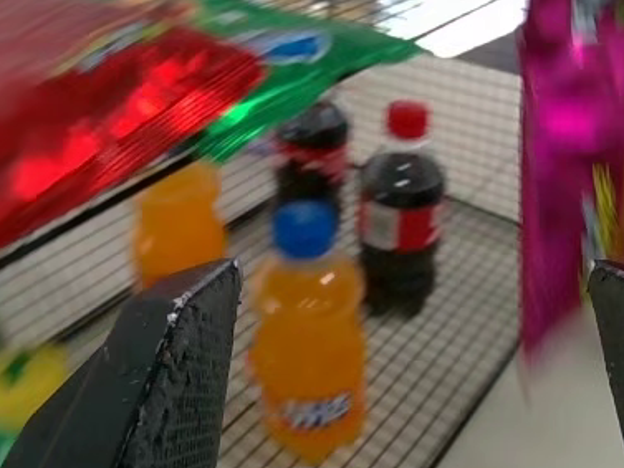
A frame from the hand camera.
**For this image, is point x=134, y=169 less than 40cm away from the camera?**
Yes.

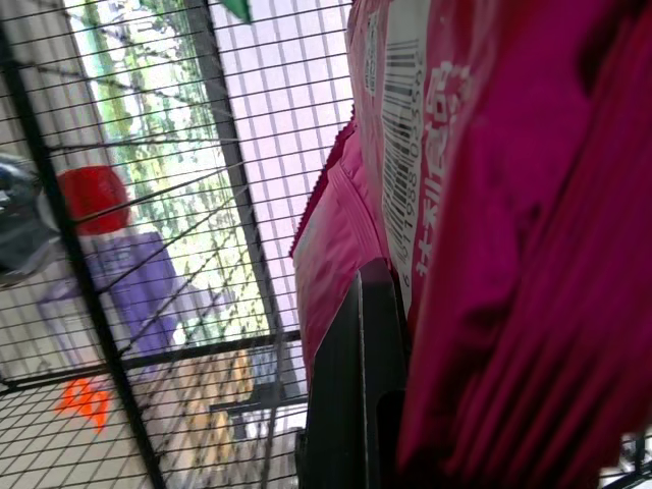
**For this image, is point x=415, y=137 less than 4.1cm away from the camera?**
No.

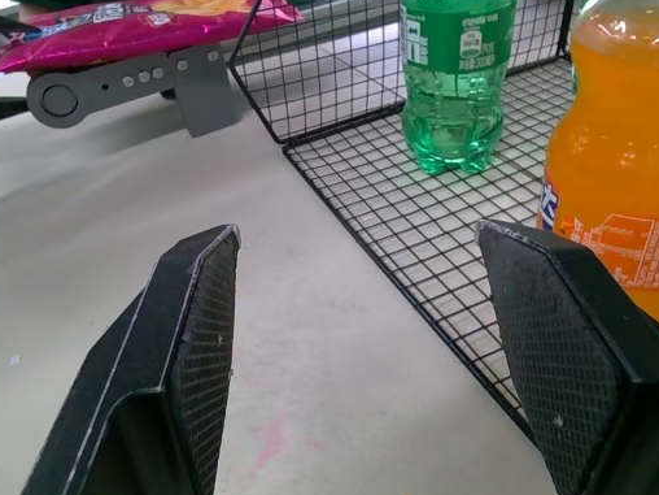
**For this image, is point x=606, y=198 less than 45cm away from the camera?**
Yes.

